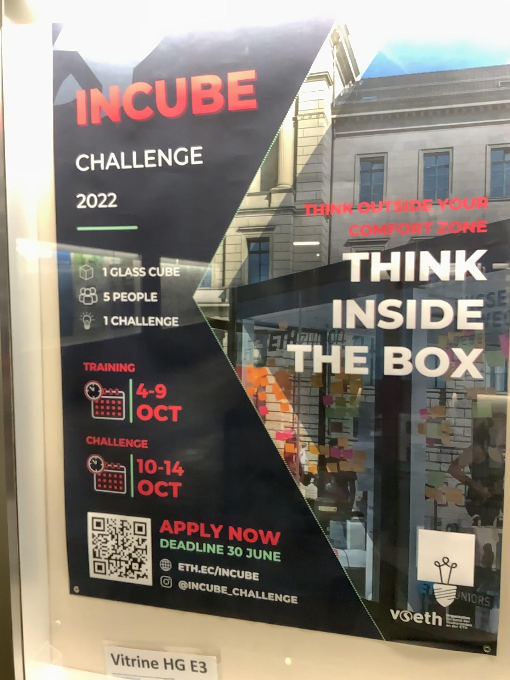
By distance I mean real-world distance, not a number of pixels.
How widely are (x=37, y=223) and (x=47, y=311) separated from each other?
0.18m

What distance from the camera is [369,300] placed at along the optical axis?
1.00m

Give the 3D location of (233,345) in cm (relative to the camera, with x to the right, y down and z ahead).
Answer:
(-4, 2, 107)

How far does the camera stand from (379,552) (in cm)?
103

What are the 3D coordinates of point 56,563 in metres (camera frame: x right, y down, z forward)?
(-0.42, 0.49, 1.21)

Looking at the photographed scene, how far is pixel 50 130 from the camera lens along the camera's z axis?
1142 mm

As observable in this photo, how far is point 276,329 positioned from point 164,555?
1.68 feet

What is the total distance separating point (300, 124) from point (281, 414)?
0.52 meters

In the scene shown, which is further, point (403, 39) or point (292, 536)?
point (292, 536)

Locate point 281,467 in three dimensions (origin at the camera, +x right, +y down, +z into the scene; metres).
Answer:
(0.05, 0.25, 1.06)

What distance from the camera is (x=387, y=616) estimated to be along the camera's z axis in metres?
1.03

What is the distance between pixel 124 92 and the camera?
1083 millimetres

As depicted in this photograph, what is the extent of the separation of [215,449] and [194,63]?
28.2 inches

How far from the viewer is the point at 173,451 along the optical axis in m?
1.12

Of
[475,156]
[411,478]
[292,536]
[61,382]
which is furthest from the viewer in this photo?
[61,382]

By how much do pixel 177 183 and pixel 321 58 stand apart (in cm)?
33

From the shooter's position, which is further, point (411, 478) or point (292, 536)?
point (292, 536)

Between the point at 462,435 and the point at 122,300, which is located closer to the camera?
the point at 462,435

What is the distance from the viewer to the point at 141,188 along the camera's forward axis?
43.0 inches

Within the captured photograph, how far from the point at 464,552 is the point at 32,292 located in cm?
95

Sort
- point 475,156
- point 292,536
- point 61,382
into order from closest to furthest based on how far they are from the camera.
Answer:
point 475,156 < point 292,536 < point 61,382

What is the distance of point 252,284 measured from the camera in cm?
105

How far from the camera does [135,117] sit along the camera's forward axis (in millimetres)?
1081
